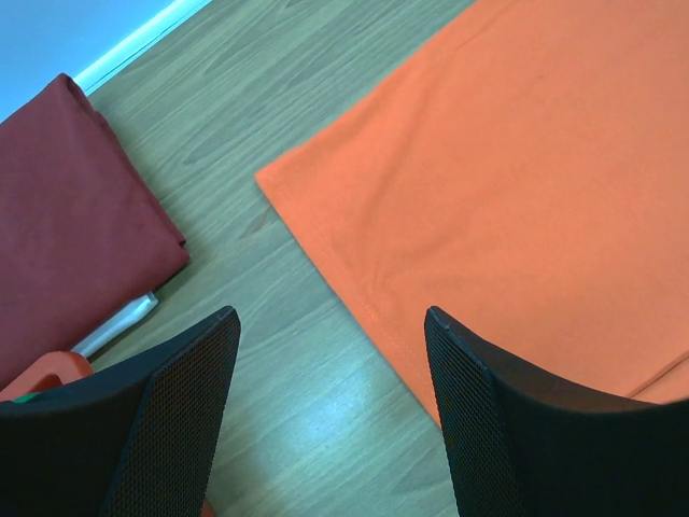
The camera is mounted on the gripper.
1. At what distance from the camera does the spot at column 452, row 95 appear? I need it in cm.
33.5 cm.
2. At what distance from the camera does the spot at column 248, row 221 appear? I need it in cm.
34.8 cm.
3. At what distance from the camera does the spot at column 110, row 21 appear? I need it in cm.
40.7 cm.
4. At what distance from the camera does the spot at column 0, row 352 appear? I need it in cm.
30.0 cm.
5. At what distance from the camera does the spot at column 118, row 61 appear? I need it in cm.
42.1 cm.
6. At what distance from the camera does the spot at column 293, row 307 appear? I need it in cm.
32.2 cm.
